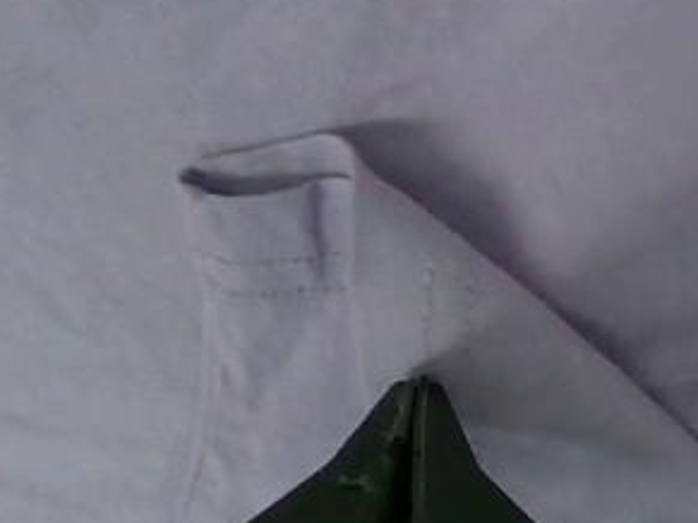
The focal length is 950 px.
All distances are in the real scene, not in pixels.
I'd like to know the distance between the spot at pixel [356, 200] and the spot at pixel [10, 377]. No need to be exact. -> 4 in
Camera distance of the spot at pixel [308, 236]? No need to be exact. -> 6 in
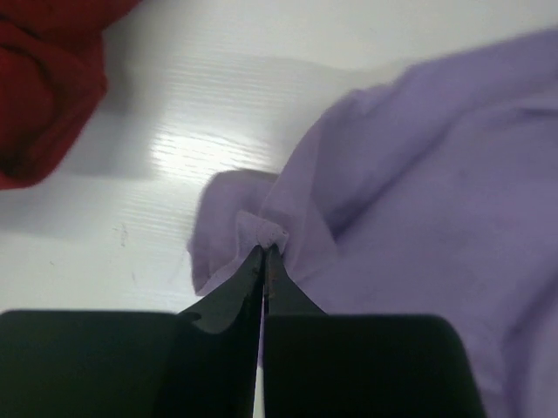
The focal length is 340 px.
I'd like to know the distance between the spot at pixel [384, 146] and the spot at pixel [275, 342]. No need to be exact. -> 10 in
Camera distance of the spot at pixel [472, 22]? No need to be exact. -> 10 in
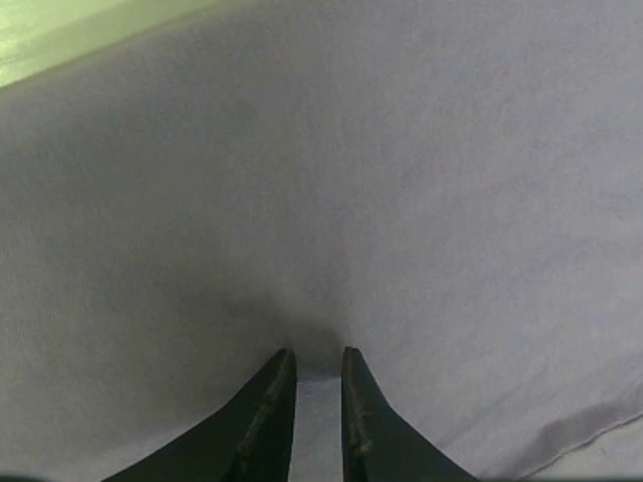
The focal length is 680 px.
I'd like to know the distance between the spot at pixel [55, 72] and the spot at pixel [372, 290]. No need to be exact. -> 3 in
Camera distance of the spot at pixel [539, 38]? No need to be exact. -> 6 in
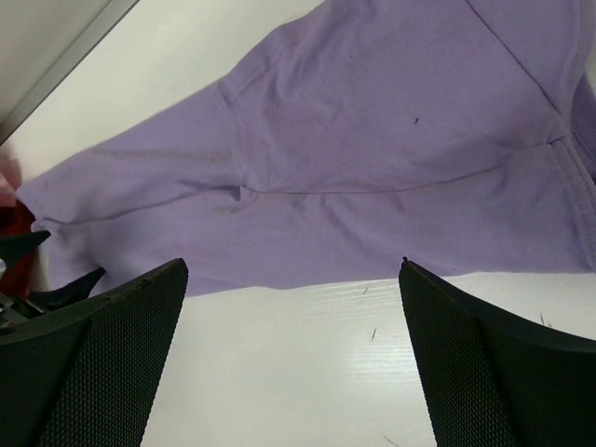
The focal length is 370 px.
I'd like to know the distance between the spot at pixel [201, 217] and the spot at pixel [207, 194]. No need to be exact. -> 1 in
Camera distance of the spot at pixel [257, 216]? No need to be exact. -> 13 in
